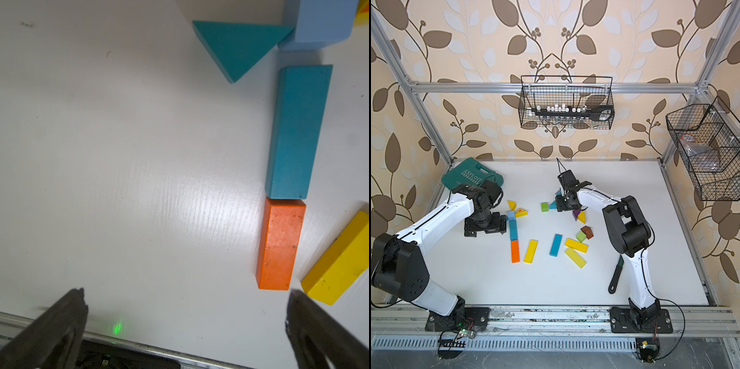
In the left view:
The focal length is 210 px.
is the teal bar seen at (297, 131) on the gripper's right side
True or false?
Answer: True
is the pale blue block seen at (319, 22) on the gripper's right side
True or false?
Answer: True
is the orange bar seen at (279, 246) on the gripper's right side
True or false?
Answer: True
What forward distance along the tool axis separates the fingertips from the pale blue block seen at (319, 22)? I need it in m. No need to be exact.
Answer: 0.07 m
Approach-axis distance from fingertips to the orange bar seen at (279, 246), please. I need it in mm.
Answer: 79 mm
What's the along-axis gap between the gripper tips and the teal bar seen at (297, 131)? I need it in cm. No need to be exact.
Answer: 9 cm
